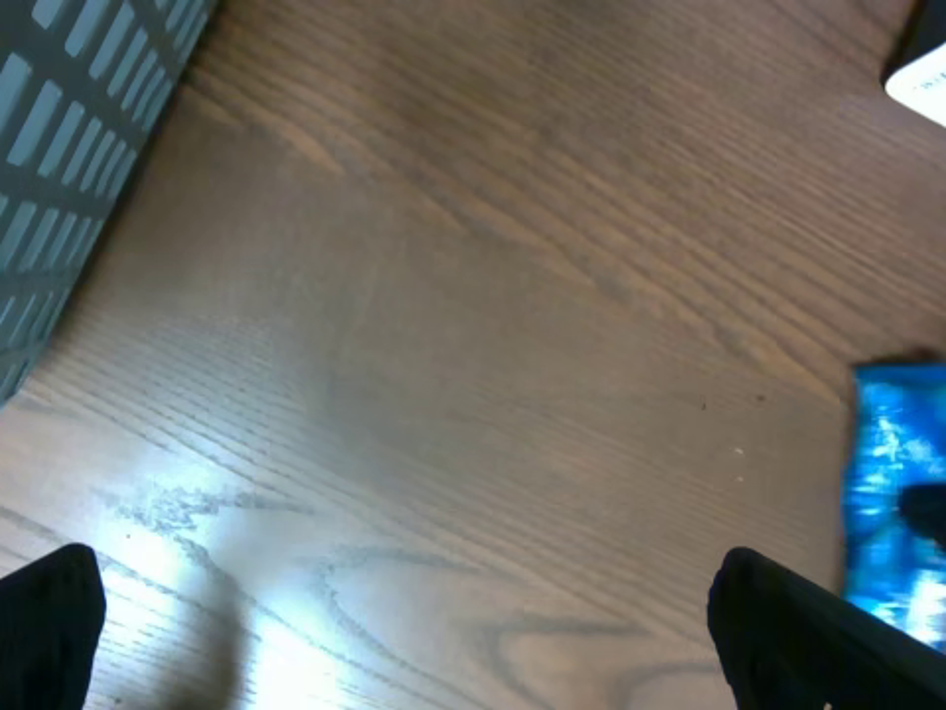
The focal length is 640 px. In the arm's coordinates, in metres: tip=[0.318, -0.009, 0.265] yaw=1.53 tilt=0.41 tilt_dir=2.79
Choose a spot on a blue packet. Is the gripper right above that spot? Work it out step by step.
Blue packet: at (917, 397)
Where the gripper would land: (335, 383)
Error right in the picture: about 0.362 m
Error up in the picture: about -0.007 m
Picture right, in the arm's axes = (cos(yaw), sin(yaw)) = (cos(1.53), sin(1.53)) = (0.041, 0.999)
Picture up, in the arm's axes = (-sin(yaw), cos(yaw)) = (-0.999, 0.041)
Move = error right * picture right + error up * picture up = 0.362 * (0.041, 0.999) + (-0.007) * (-0.999, 0.041) = (0.022, 0.361) m
Goal = tip + move = (0.318, -0.009) + (0.022, 0.361) = (0.340, 0.352) m
Distance to move = sqrt(0.022^2 + 0.361^2) = 0.362 m
Lined up (within 0.02 m)? 0.362 >= 0.02, so no
